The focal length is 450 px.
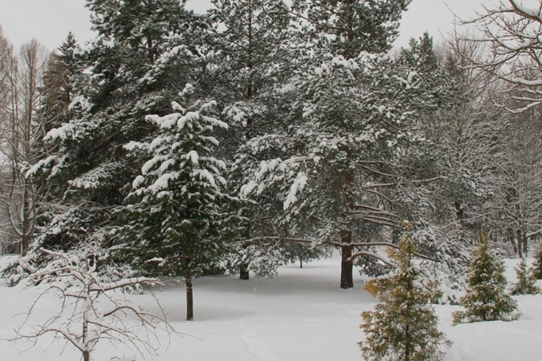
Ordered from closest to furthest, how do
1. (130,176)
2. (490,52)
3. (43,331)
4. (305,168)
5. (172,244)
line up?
1. (43,331)
2. (490,52)
3. (172,244)
4. (305,168)
5. (130,176)

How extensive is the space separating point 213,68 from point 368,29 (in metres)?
6.48

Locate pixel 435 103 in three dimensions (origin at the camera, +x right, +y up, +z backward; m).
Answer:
(5.22, 2.50, -14.81)

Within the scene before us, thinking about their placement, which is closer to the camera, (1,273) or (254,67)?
(1,273)

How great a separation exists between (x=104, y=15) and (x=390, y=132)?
11575 mm

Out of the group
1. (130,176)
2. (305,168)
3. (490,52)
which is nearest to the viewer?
(490,52)

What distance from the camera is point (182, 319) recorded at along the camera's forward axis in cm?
1140

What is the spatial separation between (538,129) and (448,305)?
55.3 ft

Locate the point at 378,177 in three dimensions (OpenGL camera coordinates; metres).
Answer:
(3.96, 0.14, -17.23)

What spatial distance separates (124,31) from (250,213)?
8.65 meters

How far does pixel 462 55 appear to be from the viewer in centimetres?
586

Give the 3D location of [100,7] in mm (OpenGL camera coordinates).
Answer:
(-6644, 6768, -16656)

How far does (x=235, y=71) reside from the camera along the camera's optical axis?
18.0 metres

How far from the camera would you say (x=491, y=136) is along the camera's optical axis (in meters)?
23.6

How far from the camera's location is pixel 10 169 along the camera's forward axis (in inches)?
1009

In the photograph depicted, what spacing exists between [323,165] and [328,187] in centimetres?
106

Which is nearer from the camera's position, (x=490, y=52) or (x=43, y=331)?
(x=43, y=331)

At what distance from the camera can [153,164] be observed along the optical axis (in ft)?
36.5

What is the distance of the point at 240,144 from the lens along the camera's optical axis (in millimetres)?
17857

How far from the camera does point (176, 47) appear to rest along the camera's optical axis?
14.5 meters

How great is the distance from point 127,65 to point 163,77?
5.55ft

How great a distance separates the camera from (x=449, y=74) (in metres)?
17.6

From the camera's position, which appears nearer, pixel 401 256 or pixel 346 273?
pixel 401 256
